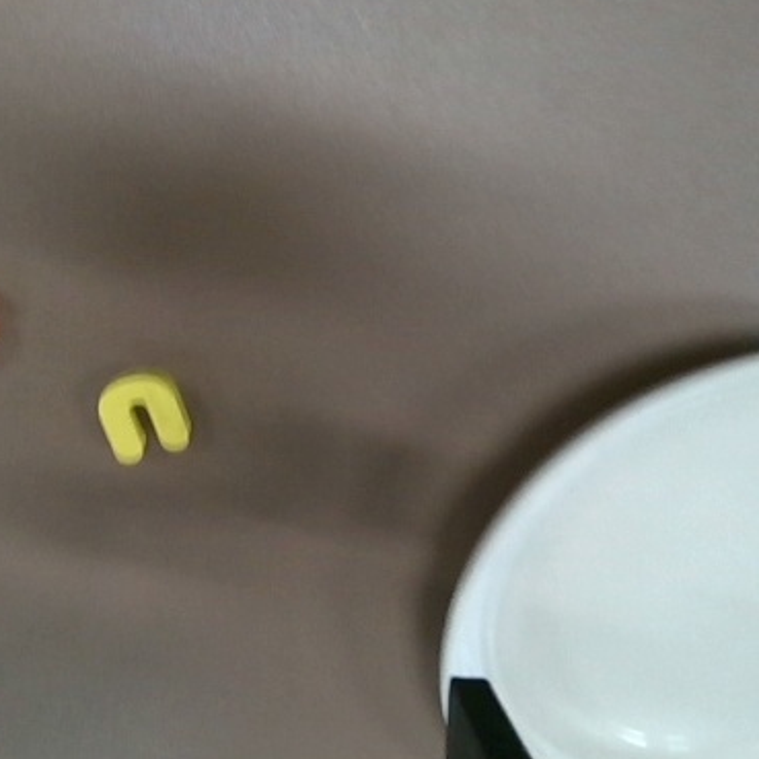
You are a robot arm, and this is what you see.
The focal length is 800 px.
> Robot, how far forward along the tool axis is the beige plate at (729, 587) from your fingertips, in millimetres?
88 mm ahead.
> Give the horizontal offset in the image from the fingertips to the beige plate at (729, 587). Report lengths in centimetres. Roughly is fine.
Estimate: 16 cm right.
